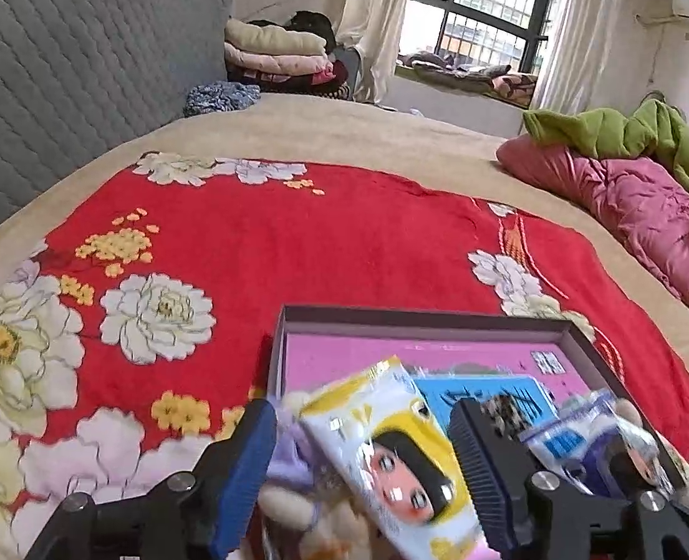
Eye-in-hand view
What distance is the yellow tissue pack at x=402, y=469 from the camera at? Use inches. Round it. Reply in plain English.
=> Along the camera's viewing axis, the yellow tissue pack at x=402, y=469 is 6 inches out.
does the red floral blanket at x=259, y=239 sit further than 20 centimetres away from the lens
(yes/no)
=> yes
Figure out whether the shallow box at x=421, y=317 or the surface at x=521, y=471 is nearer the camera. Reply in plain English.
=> The surface at x=521, y=471 and the shallow box at x=421, y=317 differ in depth, and the closer of them is the surface at x=521, y=471.
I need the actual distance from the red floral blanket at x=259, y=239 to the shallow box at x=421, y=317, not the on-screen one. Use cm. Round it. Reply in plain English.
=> The 3D distance between the red floral blanket at x=259, y=239 and the shallow box at x=421, y=317 comes to 21 centimetres.
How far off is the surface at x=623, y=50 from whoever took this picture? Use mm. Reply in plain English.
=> The surface at x=623, y=50 appears at a camera distance of 2173 millimetres.
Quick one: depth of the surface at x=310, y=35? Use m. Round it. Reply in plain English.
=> The distance between the lens and the surface at x=310, y=35 is 1.58 metres.
